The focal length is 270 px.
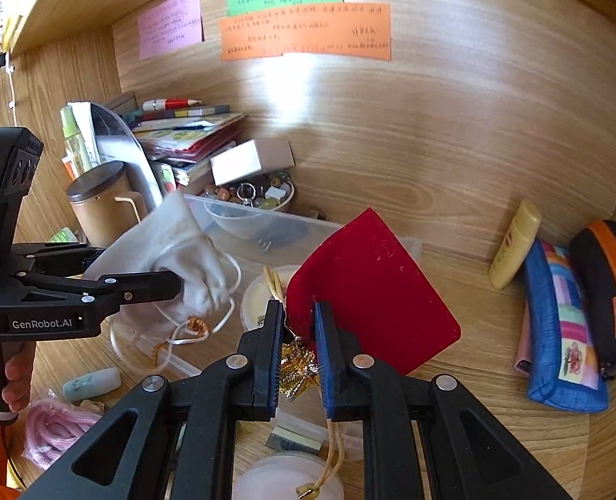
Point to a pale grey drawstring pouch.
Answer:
(168, 250)

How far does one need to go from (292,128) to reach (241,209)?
0.127 metres

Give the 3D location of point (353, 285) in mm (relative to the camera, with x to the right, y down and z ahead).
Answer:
(18, 14, 107)

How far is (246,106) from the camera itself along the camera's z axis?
1.007 ft

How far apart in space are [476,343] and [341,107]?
0.281 meters

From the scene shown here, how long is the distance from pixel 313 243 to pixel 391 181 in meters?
0.126

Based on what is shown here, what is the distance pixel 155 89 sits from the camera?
1.096 feet

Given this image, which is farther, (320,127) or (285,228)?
(320,127)

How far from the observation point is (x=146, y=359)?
8.04 inches

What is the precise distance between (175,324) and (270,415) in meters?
0.125

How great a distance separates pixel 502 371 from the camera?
0.606 ft

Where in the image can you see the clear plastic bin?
(256, 224)

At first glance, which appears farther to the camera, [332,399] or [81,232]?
[81,232]

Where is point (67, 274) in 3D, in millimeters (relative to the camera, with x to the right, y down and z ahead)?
(-176, 20, 140)

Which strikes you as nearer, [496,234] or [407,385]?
[407,385]

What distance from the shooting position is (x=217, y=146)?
1.008 ft

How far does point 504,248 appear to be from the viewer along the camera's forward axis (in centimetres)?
23.9

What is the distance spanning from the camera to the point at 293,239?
0.254 meters

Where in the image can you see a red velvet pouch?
(370,285)

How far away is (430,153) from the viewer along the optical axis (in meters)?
0.256
